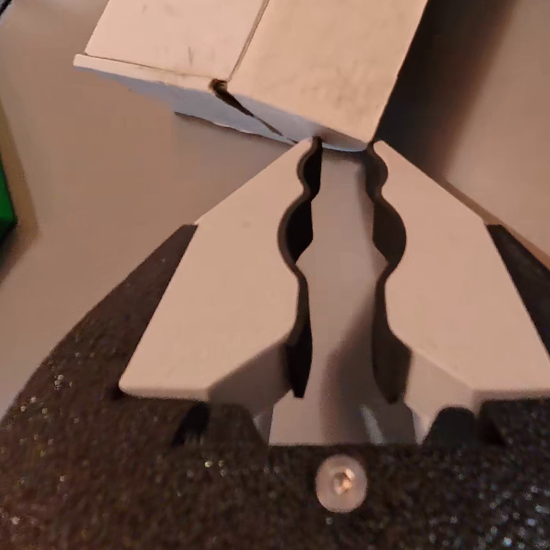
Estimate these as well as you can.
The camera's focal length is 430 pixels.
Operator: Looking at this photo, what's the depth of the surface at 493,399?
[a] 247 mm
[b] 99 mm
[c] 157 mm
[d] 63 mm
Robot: d
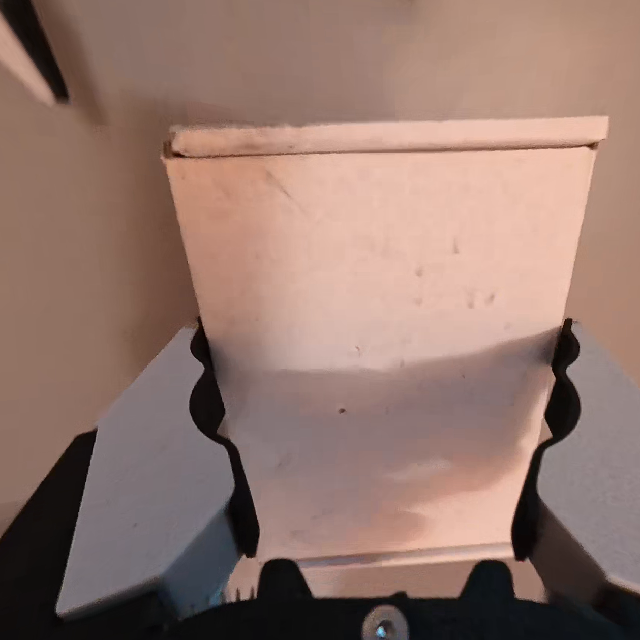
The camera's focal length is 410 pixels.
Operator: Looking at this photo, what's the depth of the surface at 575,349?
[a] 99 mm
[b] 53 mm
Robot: a
